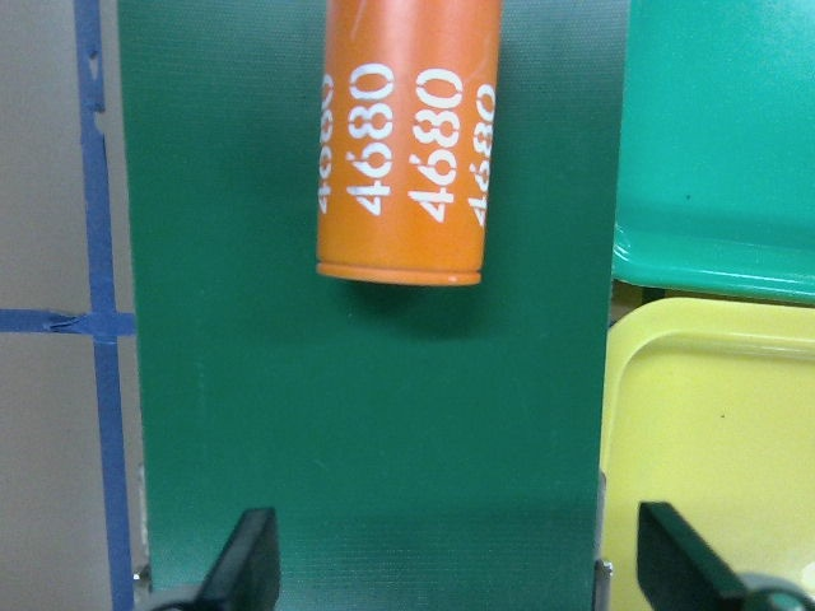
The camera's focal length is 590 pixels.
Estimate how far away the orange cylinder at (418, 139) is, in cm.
15.0
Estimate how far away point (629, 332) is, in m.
0.230
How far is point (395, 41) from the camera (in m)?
0.136
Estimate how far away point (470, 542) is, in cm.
19.8
